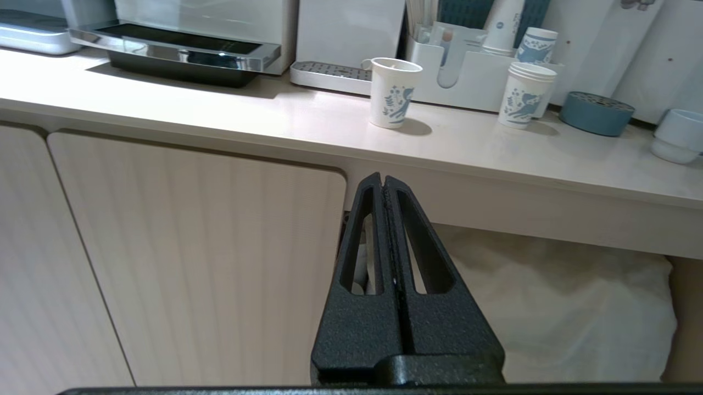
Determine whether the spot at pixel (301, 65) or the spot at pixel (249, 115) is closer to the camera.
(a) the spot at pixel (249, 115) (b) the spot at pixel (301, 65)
a
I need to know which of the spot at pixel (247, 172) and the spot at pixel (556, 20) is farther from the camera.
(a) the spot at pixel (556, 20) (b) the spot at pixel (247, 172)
a
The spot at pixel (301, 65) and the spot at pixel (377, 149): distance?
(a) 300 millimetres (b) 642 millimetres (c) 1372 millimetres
a
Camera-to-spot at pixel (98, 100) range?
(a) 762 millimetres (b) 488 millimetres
b
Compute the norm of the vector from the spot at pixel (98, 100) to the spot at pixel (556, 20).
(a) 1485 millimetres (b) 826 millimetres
b
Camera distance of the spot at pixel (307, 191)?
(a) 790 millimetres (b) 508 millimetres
b
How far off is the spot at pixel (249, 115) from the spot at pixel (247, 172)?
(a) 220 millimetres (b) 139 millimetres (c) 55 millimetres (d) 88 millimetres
d
